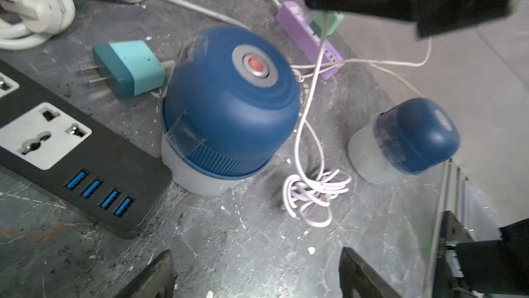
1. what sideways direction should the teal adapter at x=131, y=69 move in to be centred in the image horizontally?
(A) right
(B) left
A
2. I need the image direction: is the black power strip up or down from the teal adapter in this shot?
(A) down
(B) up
A
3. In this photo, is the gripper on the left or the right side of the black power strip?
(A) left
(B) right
B
